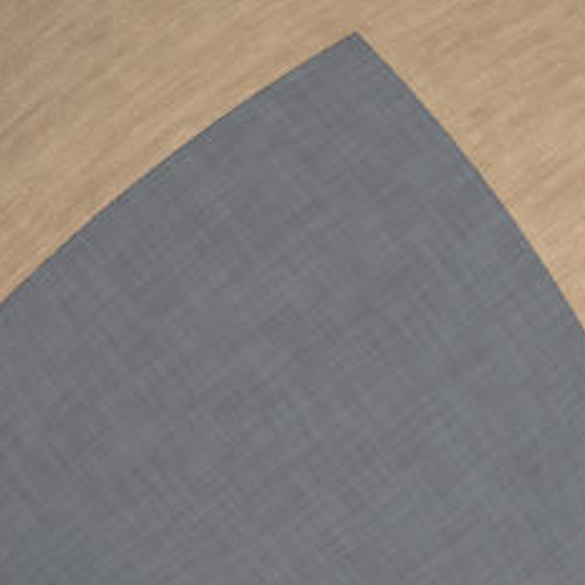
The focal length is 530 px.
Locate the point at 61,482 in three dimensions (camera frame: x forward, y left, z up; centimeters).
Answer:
(30.4, 14.9, -11.7)

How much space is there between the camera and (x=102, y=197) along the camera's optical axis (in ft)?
4.046

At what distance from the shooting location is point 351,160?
320 mm

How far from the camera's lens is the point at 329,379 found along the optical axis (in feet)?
1.013

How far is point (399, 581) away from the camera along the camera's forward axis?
29.8 cm

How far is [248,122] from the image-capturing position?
322 mm

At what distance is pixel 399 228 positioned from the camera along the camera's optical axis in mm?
316

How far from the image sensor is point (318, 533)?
0.301m

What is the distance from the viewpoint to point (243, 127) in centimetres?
32.2

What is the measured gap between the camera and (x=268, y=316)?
12.29 inches

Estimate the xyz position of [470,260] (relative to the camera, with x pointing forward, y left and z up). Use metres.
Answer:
(0.315, -0.108, 0.022)
